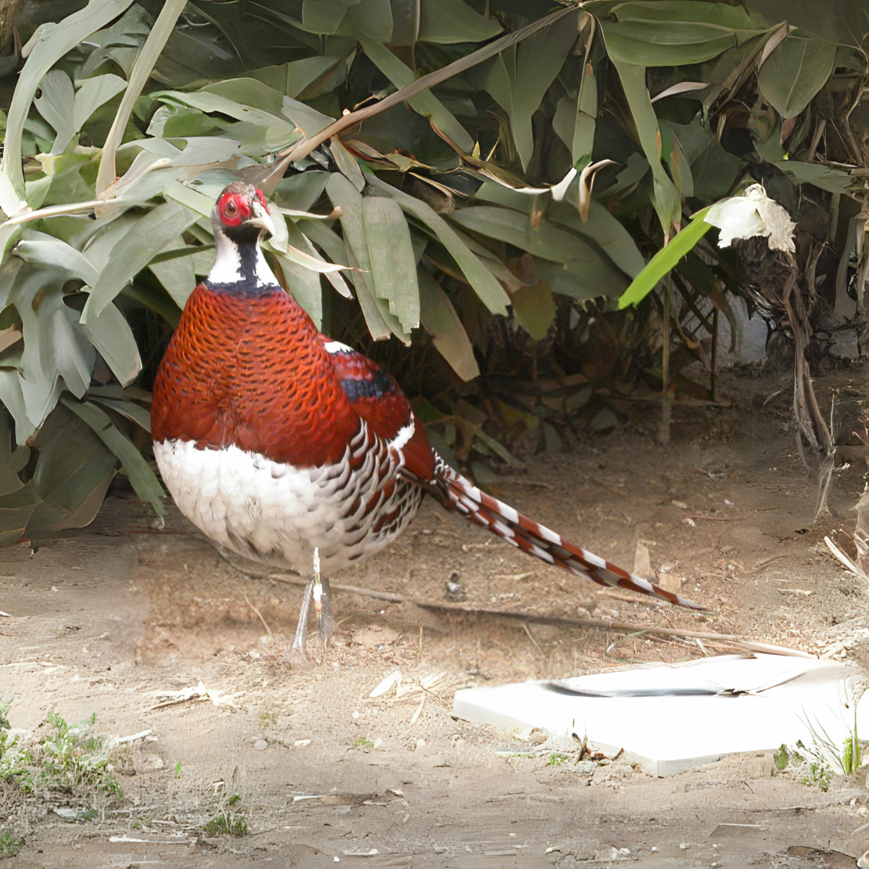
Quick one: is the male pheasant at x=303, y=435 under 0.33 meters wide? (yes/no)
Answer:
yes
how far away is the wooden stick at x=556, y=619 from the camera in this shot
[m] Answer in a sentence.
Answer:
The wooden stick at x=556, y=619 appears at a camera distance of 1.47 meters.
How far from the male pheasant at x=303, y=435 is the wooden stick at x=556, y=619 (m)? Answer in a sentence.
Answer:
The male pheasant at x=303, y=435 lies at a distance from the wooden stick at x=556, y=619 of about 0.36 meters.
